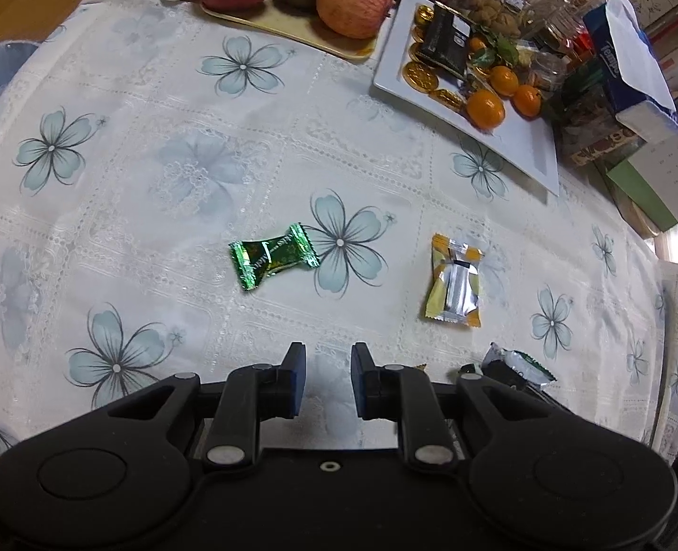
Q1. Tell which is farther away: the spot at (368, 18) or the green foil candy seen at (274, 256).
A1. spot at (368, 18)

Q2. For the log: distance between the green foil candy seen at (274, 256) and the yellow-and-silver packet seen at (455, 281)? (Unit: mm)
A2. 144

Q3. What's the distance from my viewpoint to the yellow-and-silver packet seen at (455, 281)? (Unit: mm)
A3. 274

Q4. Please give distance of the spot at (91, 498) from the spot at (607, 391). (Unit: mm)
A4. 518

Q5. Calculate the distance from the spot at (164, 303) to the spot at (224, 338). (Unit: mm)
A5. 47

Q6. I'd like to know which is nearer the camera: the spot at (601, 138) or the spot at (164, 303).
A6. spot at (164, 303)

Q7. Which is at a greater distance from the camera, the spot at (607, 391) or the spot at (91, 498)?
A7. spot at (607, 391)

